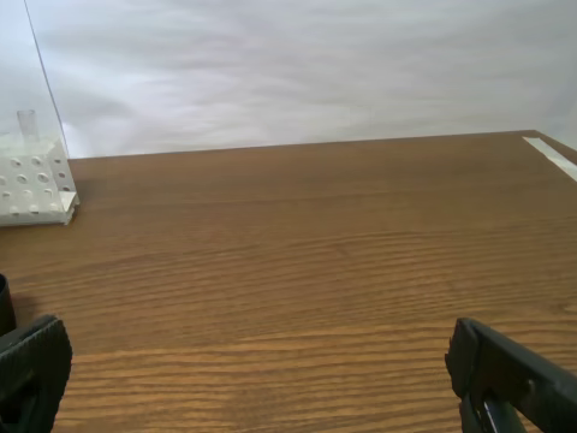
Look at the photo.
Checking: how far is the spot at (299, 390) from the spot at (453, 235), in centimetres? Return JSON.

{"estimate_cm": 25.7}

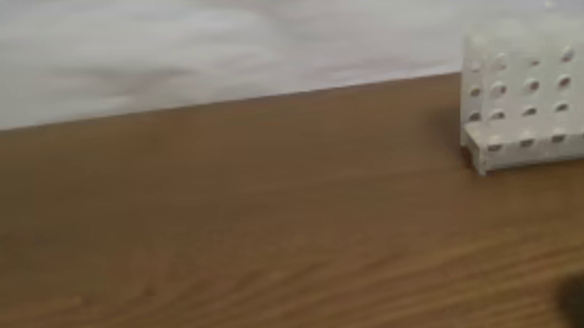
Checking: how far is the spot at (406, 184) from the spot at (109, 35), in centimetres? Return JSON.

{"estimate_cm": 29.7}

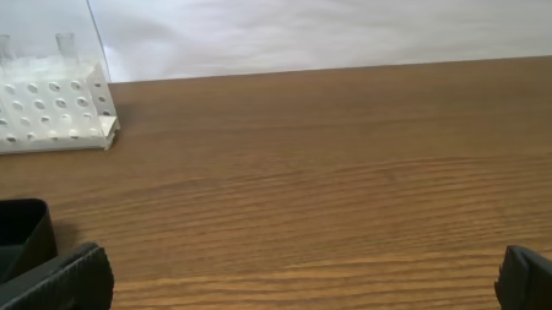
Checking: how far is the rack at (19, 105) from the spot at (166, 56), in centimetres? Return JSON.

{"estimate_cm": 22.0}

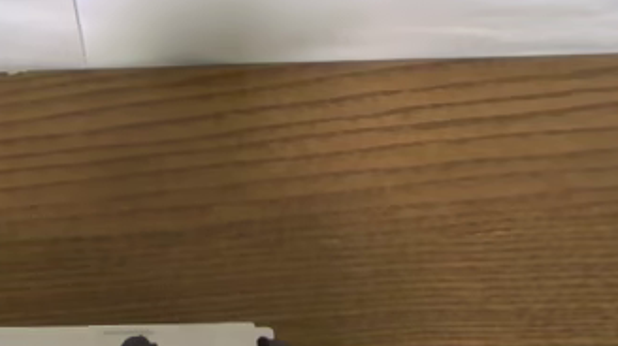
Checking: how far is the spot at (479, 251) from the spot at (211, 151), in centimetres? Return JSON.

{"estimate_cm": 11.2}

